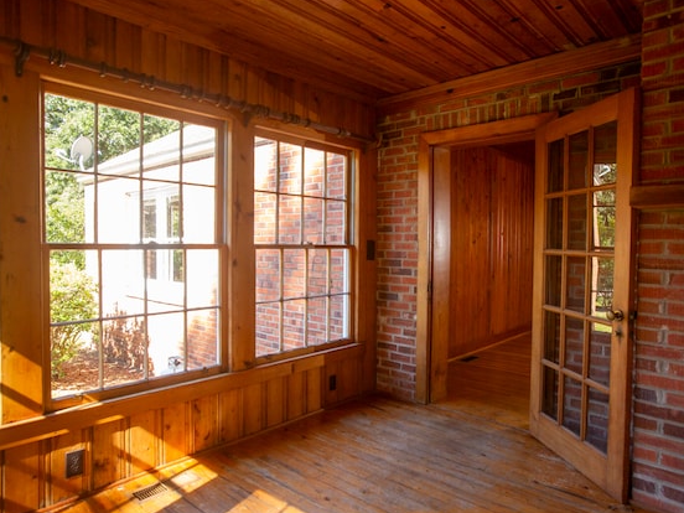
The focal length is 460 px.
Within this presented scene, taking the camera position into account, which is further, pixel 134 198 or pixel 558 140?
pixel 558 140

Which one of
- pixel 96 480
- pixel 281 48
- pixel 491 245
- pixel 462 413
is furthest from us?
pixel 491 245

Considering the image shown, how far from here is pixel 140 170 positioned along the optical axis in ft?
8.44

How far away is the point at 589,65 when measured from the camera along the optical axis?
119 inches

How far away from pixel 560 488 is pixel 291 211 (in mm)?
2444

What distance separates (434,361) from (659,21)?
2671mm

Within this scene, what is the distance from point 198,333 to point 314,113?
186cm

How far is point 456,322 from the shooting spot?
5.57 metres

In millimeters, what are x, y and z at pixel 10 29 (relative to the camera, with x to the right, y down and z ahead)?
(-1520, -1043, 2069)

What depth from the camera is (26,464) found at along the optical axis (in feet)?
7.05

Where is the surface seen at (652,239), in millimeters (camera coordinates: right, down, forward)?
(1580, -85, 2403)

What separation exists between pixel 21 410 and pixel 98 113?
1544mm

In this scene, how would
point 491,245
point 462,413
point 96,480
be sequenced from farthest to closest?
point 491,245 > point 462,413 > point 96,480

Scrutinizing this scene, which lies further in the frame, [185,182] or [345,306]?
[345,306]

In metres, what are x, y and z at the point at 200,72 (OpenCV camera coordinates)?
(-0.87, -1.12, 2.79)

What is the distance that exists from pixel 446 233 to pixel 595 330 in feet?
4.91

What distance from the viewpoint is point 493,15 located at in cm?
260

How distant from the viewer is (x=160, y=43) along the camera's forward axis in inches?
102

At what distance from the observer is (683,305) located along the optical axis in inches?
90.7

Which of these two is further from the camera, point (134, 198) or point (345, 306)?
point (345, 306)

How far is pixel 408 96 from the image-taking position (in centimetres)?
386

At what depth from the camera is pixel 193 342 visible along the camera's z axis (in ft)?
9.41

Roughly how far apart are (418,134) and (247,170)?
1560 mm
